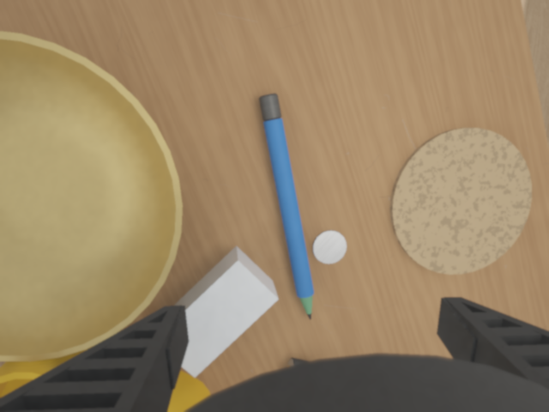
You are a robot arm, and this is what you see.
> Estimate the camera's range to the bowl near <77, 202>. A rough figure will do. Say it as you would aloud.
Two hundred five millimetres.
> What's the depth to the coin near <329, 246>? A rough figure will do. Say it as you would aloud.
Two hundred thirty-one millimetres.
> If you stretched a string from the coin near <329, 246> straight to the pen near <287, 198>, how long would it be? A rough figure will do. Say it as you would aloud.
Forty-two millimetres.
> Depth reading at the block near <224, 307>? A rough figure will do. Say it as you would aloud.
Two hundred four millimetres.
> distance camera the pen near <287, 198>
A rough figure will do. Say it as you would aloud.
Two hundred thirteen millimetres.
